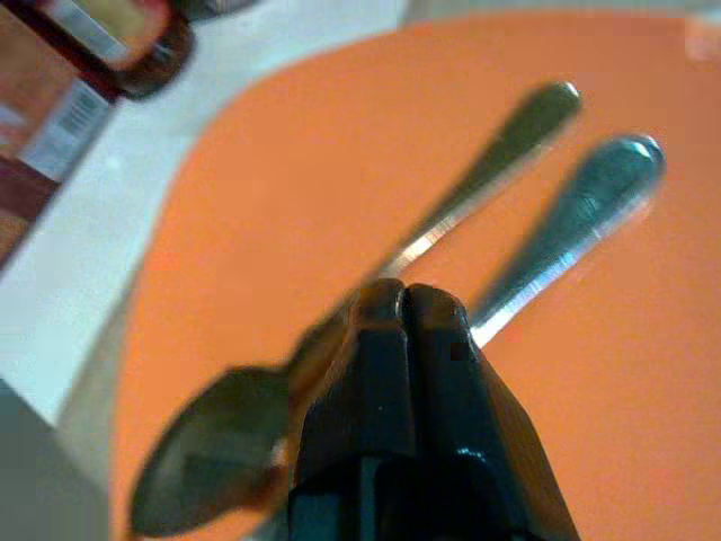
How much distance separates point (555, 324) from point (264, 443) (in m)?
0.091

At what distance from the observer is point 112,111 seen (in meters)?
0.312

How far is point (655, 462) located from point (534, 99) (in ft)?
0.348

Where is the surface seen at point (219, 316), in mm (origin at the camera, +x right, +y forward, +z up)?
(-53, 168, -17)

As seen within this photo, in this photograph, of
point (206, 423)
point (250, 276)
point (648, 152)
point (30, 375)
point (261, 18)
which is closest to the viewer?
point (648, 152)

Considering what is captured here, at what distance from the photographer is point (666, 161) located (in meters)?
0.118

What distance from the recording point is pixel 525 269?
4.92 inches

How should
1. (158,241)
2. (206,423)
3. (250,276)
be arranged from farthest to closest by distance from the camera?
(158,241), (250,276), (206,423)

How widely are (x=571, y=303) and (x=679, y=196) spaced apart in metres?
0.038

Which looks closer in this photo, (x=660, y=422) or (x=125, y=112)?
(x=660, y=422)

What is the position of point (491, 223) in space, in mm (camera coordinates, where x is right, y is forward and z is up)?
(38, 136, 14)

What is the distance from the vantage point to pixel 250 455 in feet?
0.452

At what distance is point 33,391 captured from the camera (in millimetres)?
227

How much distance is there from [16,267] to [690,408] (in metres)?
0.352

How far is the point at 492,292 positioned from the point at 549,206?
0.029m

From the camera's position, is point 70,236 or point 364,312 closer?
point 364,312

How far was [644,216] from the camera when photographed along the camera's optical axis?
0.383 feet

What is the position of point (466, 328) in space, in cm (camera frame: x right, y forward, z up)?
(2.0, 8.8, -1.1)

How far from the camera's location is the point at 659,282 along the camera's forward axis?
109mm

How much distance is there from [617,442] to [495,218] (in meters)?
0.067

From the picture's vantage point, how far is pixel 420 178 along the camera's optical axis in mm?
154

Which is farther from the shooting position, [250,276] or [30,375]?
[30,375]

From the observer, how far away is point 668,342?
10.3 cm
